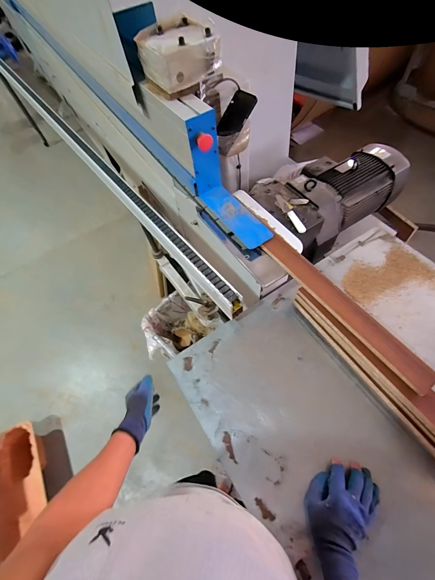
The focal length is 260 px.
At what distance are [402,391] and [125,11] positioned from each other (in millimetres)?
1078

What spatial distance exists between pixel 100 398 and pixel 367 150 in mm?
1829

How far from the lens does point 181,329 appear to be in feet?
4.883

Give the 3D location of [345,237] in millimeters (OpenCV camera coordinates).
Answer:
(552, -225, 1132)

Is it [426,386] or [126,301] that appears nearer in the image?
[426,386]

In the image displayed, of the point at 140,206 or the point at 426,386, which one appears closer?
the point at 426,386

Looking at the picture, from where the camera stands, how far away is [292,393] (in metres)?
0.633

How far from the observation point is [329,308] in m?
0.606

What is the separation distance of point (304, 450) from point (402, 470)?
21.0cm

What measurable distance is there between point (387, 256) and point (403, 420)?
488 mm

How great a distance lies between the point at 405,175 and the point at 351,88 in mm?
739

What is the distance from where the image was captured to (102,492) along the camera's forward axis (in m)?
0.397

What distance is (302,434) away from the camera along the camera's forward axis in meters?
0.596

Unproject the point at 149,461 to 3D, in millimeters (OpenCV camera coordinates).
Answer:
(-330, 830, 1274)

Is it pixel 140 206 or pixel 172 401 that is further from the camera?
pixel 172 401

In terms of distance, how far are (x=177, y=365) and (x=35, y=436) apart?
1.085m

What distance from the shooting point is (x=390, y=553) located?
19.74 inches

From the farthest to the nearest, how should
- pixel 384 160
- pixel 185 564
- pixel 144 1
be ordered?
pixel 384 160
pixel 144 1
pixel 185 564

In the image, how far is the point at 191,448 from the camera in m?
1.239

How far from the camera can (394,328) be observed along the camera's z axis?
27.82 inches

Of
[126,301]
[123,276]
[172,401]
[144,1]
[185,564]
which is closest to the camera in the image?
[185,564]

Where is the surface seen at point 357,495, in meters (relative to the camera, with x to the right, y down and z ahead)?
(0.265, 0.389, 0.497)

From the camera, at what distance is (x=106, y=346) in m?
1.658
